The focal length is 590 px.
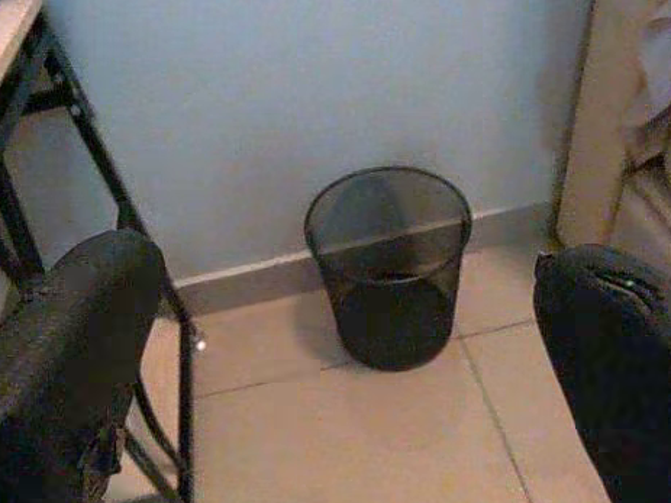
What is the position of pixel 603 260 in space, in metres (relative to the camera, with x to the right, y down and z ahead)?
(0.038, 0.001, 0.086)

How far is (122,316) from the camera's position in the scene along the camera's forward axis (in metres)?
0.081

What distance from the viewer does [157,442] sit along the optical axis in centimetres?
80.0

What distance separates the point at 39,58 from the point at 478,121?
0.650 meters

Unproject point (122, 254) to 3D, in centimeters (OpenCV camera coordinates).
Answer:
(-3.2, 0.1, 8.7)

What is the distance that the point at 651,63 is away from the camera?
2.356 feet

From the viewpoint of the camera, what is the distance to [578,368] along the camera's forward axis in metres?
0.088

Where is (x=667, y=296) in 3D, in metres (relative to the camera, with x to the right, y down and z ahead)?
(0.041, 0.006, 0.077)

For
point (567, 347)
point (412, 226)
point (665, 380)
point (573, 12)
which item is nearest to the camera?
point (665, 380)

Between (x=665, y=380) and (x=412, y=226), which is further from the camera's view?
(x=412, y=226)

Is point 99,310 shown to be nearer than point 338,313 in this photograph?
Yes

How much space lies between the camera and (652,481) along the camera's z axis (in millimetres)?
73

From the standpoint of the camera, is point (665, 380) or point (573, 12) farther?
point (573, 12)

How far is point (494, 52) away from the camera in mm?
887

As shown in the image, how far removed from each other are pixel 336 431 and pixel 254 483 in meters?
0.147

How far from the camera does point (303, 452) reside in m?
0.933

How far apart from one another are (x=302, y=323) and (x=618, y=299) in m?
1.011

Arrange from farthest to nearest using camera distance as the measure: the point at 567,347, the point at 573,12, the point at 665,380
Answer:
the point at 573,12 > the point at 567,347 > the point at 665,380

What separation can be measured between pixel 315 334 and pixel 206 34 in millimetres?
537

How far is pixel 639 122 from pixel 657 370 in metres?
0.833

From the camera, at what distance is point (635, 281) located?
80 millimetres

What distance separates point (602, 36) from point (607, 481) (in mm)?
873

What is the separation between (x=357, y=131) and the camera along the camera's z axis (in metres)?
0.930
